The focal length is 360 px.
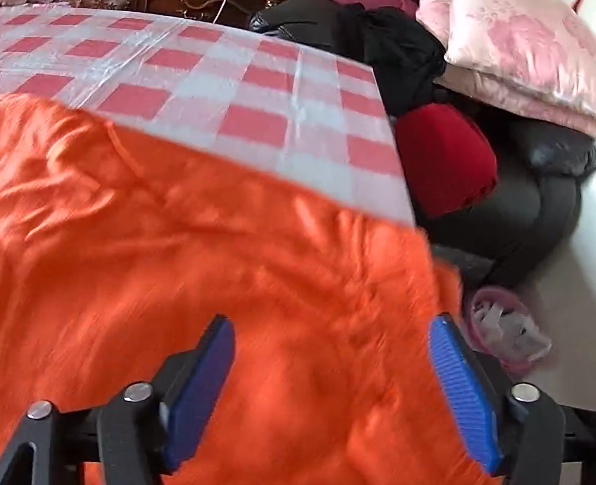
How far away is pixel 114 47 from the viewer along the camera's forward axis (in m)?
0.347

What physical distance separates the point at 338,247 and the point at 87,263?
0.136 m

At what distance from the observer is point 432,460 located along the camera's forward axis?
134 mm

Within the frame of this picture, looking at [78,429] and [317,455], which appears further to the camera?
[317,455]

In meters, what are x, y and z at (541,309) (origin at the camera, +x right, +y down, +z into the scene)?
(0.627, 0.182, 0.778)

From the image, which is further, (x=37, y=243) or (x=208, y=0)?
(x=208, y=0)

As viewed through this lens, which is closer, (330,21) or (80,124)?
(80,124)

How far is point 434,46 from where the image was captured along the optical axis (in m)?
0.610

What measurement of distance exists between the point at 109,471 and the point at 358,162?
0.938 ft

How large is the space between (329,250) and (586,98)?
29.43 inches

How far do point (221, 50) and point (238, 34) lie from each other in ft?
0.264

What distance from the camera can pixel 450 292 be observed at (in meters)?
0.187

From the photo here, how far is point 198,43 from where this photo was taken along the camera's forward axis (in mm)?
398

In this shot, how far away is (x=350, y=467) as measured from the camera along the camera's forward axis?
128 millimetres

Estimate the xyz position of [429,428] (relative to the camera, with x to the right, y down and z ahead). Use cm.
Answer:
(5.8, 8.6, 14.3)

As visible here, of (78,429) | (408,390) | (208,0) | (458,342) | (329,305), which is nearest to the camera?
(78,429)

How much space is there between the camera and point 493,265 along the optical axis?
78.1 cm

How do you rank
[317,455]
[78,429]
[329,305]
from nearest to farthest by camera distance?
[78,429] < [317,455] < [329,305]

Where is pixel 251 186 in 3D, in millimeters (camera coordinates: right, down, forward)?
(-29, -34, 219)

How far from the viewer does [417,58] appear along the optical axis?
614 millimetres

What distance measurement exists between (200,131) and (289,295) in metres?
0.165

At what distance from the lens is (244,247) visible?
0.189 metres

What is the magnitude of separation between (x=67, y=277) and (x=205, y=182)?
0.098m
